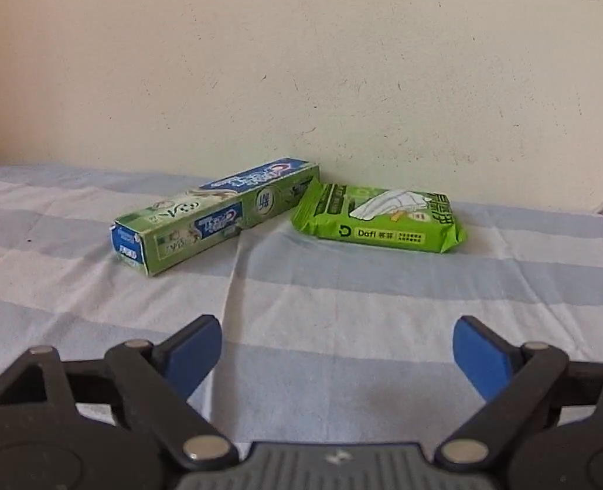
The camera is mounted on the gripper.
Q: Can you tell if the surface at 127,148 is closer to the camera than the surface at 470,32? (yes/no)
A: no
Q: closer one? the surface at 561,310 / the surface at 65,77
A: the surface at 561,310
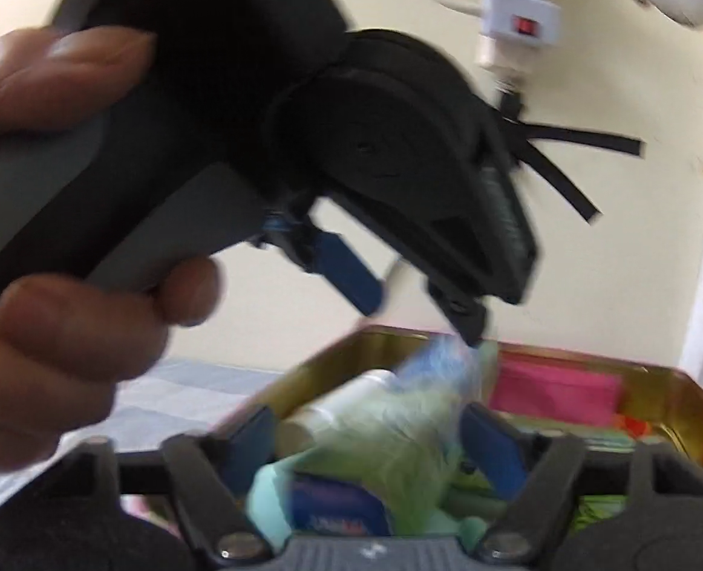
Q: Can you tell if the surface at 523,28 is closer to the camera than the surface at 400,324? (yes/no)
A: yes
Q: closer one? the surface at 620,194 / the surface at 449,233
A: the surface at 449,233
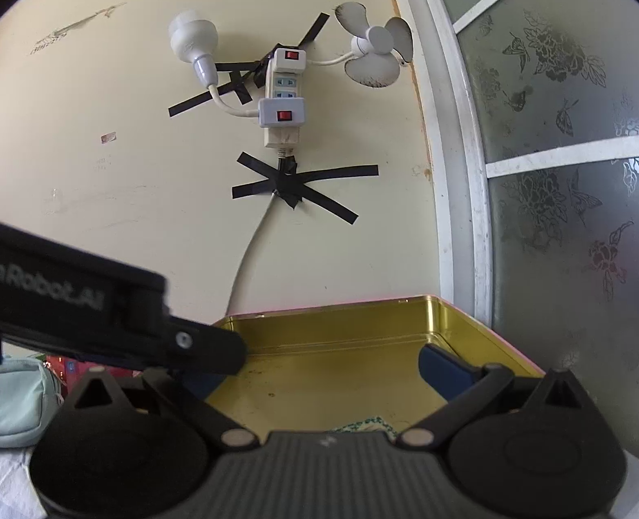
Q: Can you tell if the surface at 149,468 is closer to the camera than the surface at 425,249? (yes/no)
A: yes
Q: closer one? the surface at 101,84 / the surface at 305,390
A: the surface at 305,390
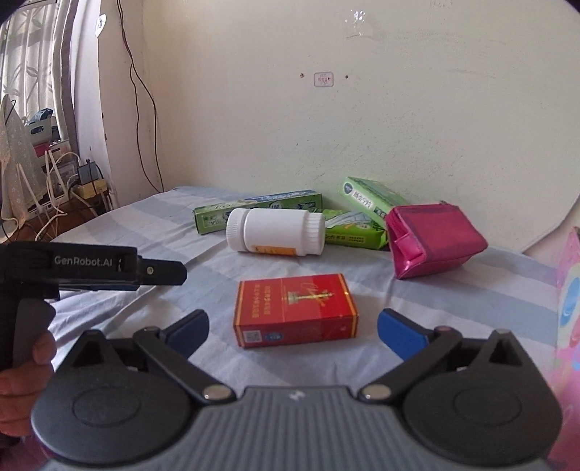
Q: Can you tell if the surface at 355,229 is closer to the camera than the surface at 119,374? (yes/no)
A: no
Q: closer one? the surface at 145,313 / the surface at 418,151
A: the surface at 145,313
